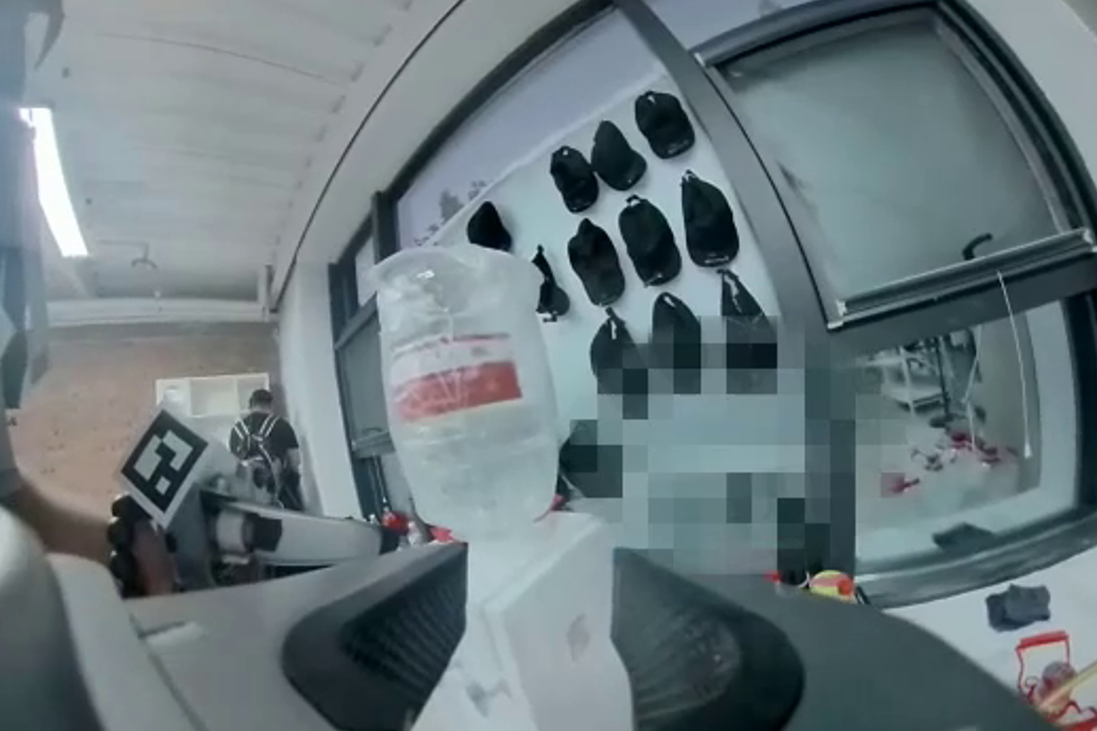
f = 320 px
The bottle located at (462, 350) measures 25.2 cm across.
